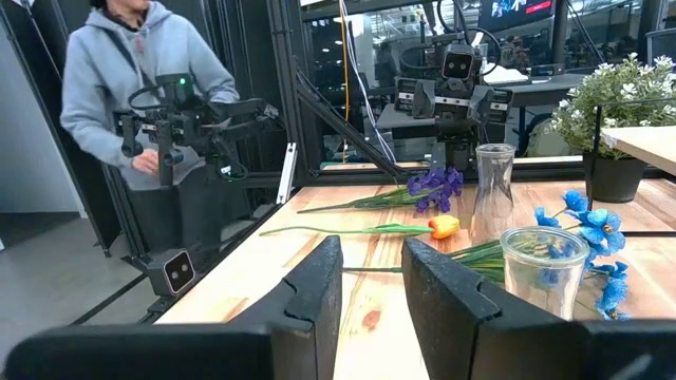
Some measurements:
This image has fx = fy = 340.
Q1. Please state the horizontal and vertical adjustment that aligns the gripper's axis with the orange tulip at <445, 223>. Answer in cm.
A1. right: 13.2cm; down: 15.9cm

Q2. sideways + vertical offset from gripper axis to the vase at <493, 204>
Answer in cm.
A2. right: 19.5cm; down: 12.9cm

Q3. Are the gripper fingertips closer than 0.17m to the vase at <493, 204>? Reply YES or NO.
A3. NO

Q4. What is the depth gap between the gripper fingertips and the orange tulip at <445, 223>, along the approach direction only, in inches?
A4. approximately 13.5in

